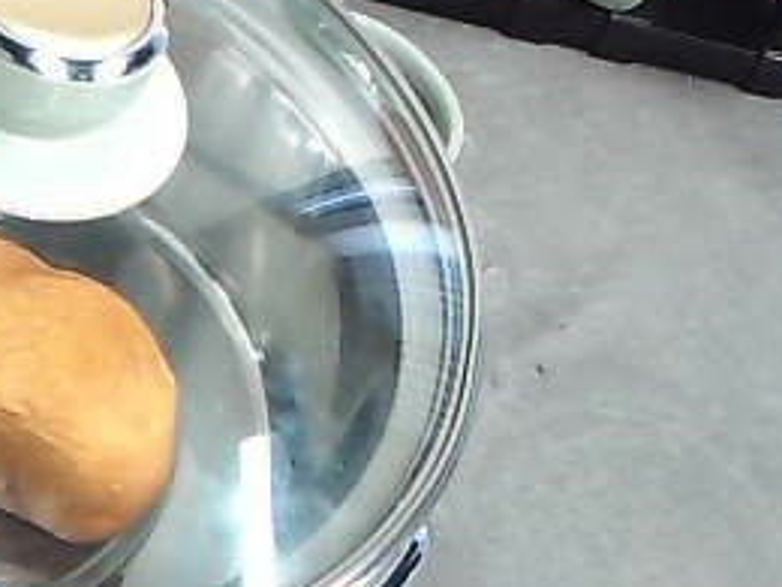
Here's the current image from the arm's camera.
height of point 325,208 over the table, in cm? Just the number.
11.3
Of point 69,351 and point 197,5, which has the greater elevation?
point 197,5
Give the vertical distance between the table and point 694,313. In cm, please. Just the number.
0.0
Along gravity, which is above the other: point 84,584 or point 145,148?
point 145,148
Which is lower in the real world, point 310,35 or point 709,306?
point 709,306
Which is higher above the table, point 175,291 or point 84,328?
point 84,328
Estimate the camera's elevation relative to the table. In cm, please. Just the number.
37.2
